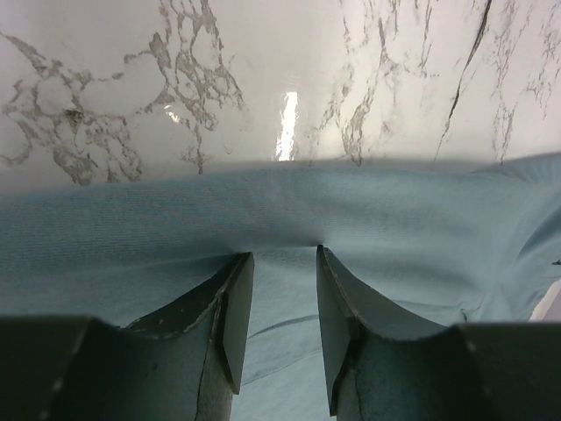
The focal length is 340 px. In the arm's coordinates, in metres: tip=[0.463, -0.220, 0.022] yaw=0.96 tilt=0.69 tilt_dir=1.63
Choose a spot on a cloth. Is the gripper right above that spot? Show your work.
Cloth: pixel (460, 247)
Where the gripper would land: (270, 245)
Gap right in the picture ≈ 0.160 m
Gap up in the picture ≈ -0.055 m
Picture right, in the arm's axes = (cos(yaw), sin(yaw)) = (cos(0.96), sin(0.96)) = (0.574, 0.819)
Picture up, in the arm's axes = (-sin(yaw), cos(yaw)) = (-0.819, 0.574)
Move = gap right × picture right + gap up × picture up = 0.160 × (0.574, 0.819) + (-0.055) × (-0.819, 0.574) = (0.137, 0.099) m
Goal = tip + move = (0.463, -0.220) + (0.137, 0.099) = (0.600, -0.121) m
Length of the move = √(0.137² + 0.099²) = 0.169 m
Lined up (within 0.02 m)? 0.169 ≥ 0.02, so no
